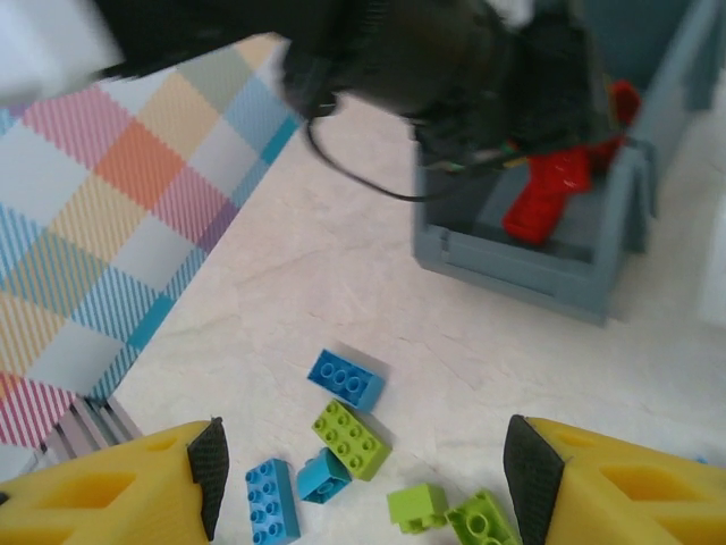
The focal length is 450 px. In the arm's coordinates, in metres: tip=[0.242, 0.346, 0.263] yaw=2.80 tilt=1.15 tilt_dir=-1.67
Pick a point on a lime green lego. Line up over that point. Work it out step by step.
Lime green lego: at (361, 451)
Spot straight below the gripper: (556, 541)
Offset right in the picture: about -0.125 m
Offset up in the picture: about 0.065 m
Picture right, in the arm's axes = (cos(yaw), sin(yaw)) = (cos(2.80), sin(2.80)) = (-0.942, 0.335)
Picture up, in the arm's axes = (-sin(yaw), cos(yaw)) = (-0.335, -0.942)
Move = offset right * picture right + offset up * picture up = -0.125 * (-0.942, 0.335) + 0.065 * (-0.335, -0.942) = (0.096, -0.103) m
New position = tip + move = (0.242, 0.346) + (0.096, -0.103) = (0.338, 0.243) m
Distance to move = sqrt(0.096^2 + (-0.103)^2) = 0.141 m
Lined up to begin with (within 0.02 m)? 0.141 >= 0.02, so no
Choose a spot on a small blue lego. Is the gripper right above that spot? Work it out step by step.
Small blue lego: at (323, 476)
Spot straight below the gripper: (556, 541)
Offset right in the picture: about -0.151 m
Offset up in the picture: about 0.047 m
Picture right, in the arm's axes = (cos(yaw), sin(yaw)) = (cos(2.80), sin(2.80)) = (-0.942, 0.335)
Picture up, in the arm's axes = (-sin(yaw), cos(yaw)) = (-0.335, -0.942)
Move = offset right * picture right + offset up * picture up = -0.151 * (-0.942, 0.335) + 0.047 * (-0.335, -0.942) = (0.126, -0.095) m
New position = tip + move = (0.242, 0.346) + (0.126, -0.095) = (0.368, 0.251) m
Distance to move = sqrt(0.126^2 + (-0.095)^2) = 0.158 m
Lined up (within 0.02 m)? 0.158 >= 0.02, so no
